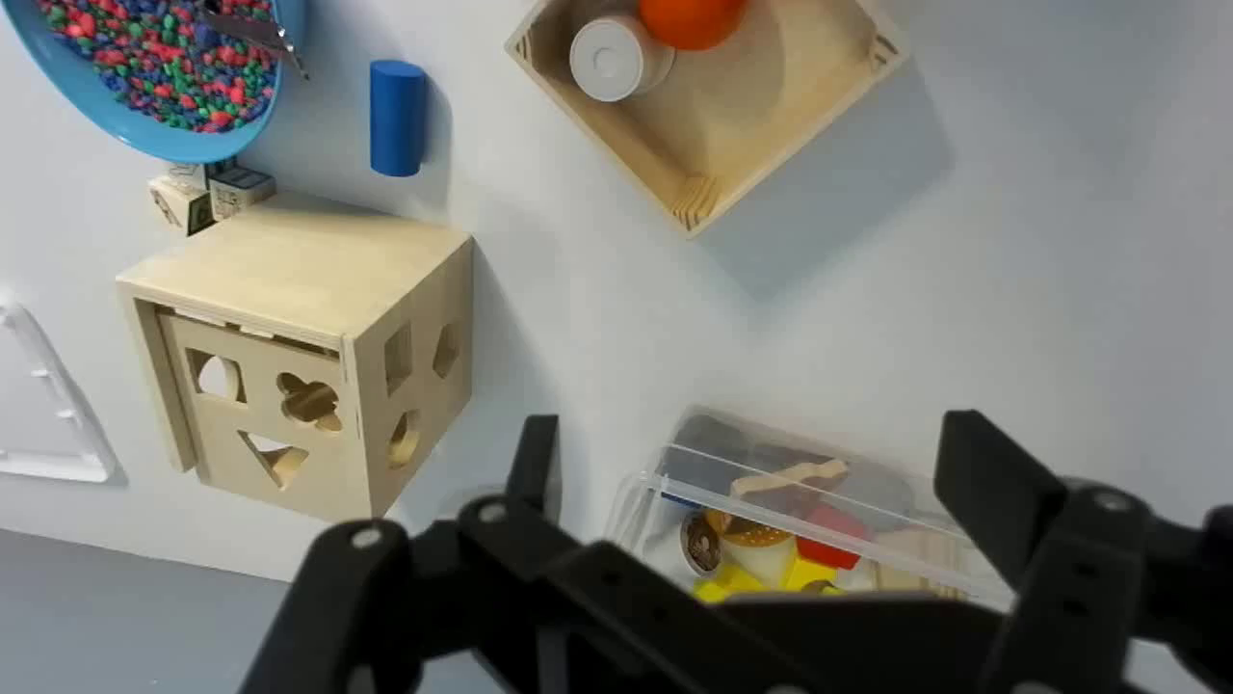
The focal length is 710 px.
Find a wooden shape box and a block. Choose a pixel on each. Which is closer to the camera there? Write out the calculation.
Wooden shape box: at (310, 300), depth ~ 37.6 cm
Block: at (181, 200), depth ~ 47.6 cm
Depths: 37.6 < 47.6
Answer: wooden shape box
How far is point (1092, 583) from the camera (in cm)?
8.9
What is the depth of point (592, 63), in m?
0.337
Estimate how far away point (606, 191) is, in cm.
42.9
